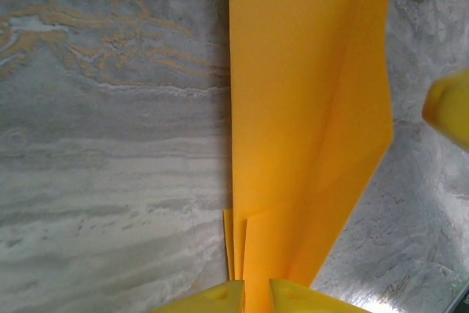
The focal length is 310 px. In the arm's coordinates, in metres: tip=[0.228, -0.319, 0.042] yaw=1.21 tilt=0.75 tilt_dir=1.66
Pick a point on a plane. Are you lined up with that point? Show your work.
Plane: at (310, 109)
Spot straight below the gripper: (206, 266)
Offset right in the image ≈ 0.050 m
Offset up in the image ≈ 0.060 m
Image right, in the arm's axes = (cos(yaw), sin(yaw)) = (cos(1.21), sin(1.21)) = (0.353, 0.936)
Image up, in the arm's axes = (-sin(yaw), cos(yaw)) = (-0.936, 0.353)
Move = offset right × image right + offset up × image up = 0.050 × (0.353, 0.936) + 0.060 × (-0.936, 0.353) = (-0.039, 0.068) m
Target = tip + move = (0.228, -0.319) + (-0.039, 0.068) = (0.189, -0.251) m
Length of the move = √((-0.039)² + 0.068²) = 0.078 m
Lined up (within 0.02 m)? 0.078 ≥ 0.02, so no
